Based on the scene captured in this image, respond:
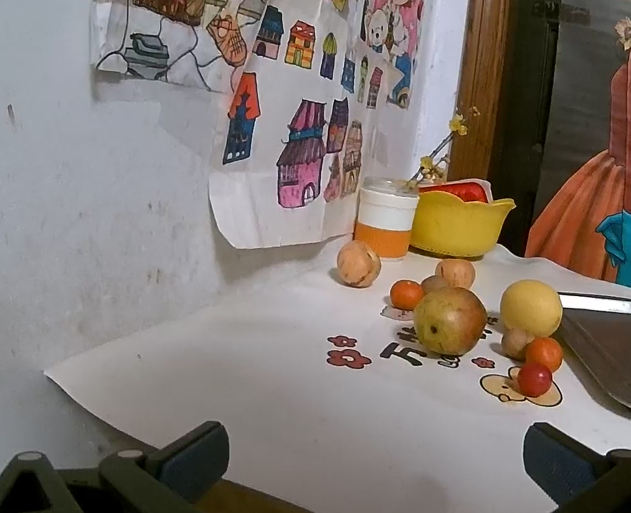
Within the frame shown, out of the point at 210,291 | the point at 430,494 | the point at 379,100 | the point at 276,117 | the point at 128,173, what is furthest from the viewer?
the point at 379,100

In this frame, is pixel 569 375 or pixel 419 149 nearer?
pixel 569 375

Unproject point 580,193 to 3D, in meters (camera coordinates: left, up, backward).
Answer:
(-0.602, 0.162, -0.936)

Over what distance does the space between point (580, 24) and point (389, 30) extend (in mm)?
599

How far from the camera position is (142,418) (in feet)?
0.698

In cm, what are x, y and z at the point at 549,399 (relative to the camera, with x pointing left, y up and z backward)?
(-15.9, -9.5, -27.4)

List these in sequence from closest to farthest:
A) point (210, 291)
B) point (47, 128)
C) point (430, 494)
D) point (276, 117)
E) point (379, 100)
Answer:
point (430, 494) → point (47, 128) → point (210, 291) → point (276, 117) → point (379, 100)

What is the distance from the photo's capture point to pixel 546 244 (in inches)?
38.98

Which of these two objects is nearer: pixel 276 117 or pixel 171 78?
pixel 171 78

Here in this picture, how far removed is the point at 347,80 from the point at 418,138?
38.1 centimetres

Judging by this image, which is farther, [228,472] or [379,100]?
[379,100]

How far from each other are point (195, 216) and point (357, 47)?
32.8 cm

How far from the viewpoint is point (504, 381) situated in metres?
0.296

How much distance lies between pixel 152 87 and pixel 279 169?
6.99 inches

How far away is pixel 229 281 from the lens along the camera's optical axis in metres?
0.413

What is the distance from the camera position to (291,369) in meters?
0.288

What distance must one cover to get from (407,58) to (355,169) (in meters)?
0.255

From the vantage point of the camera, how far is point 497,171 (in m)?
0.955

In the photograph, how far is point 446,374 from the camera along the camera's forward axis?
0.995 ft

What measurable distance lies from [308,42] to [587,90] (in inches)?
31.47

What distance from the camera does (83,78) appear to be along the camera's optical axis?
235 millimetres

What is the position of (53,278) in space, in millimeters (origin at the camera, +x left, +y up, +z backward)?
(158, -8, -245)

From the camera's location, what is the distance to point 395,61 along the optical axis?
2.226 ft
